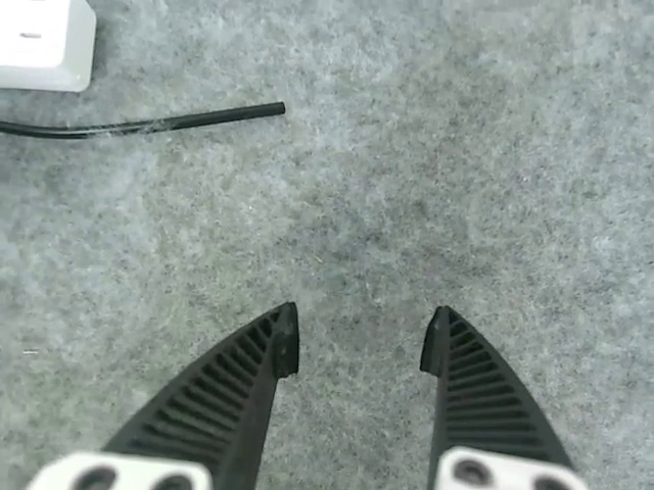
* **estimated depth of the point at (259,63):** 0.16 m
* **estimated depth of the point at (469,256):** 0.16 m
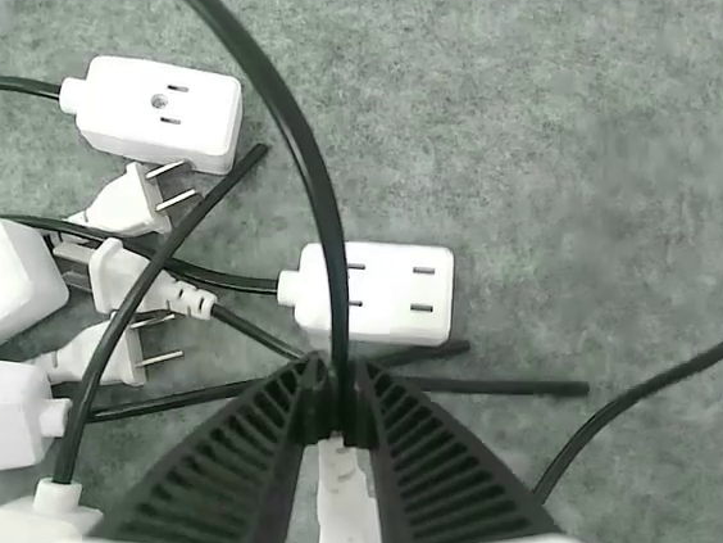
* **estimated depth of the point at (116,104):** 0.19 m
* **estimated depth of the point at (135,191):** 0.19 m
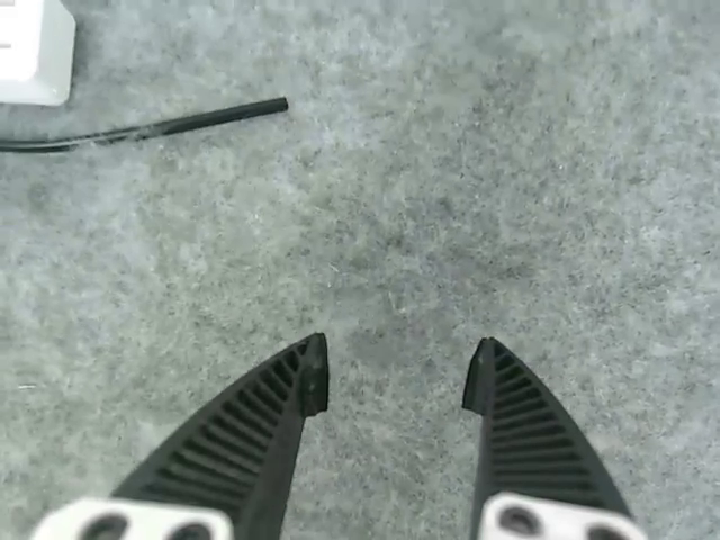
* **estimated depth of the point at (434,208):** 0.16 m
* **estimated depth of the point at (682,371):** 0.17 m
